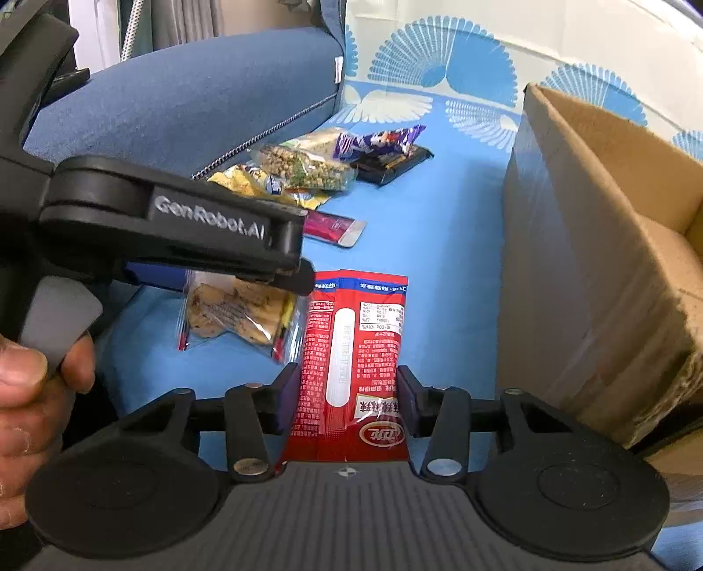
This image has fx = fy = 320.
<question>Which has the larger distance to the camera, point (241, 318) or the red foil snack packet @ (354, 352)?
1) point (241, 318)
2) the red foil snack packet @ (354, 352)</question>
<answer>1)</answer>
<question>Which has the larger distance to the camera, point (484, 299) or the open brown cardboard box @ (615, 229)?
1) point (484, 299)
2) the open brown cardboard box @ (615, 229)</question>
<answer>1)</answer>
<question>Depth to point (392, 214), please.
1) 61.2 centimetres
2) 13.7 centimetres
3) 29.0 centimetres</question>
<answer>3)</answer>
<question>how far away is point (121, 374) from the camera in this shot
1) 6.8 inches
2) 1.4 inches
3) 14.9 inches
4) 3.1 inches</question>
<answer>1)</answer>
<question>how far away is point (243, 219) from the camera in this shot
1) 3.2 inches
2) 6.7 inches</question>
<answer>1)</answer>
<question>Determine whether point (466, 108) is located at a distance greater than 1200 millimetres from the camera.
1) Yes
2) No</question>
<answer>2)</answer>
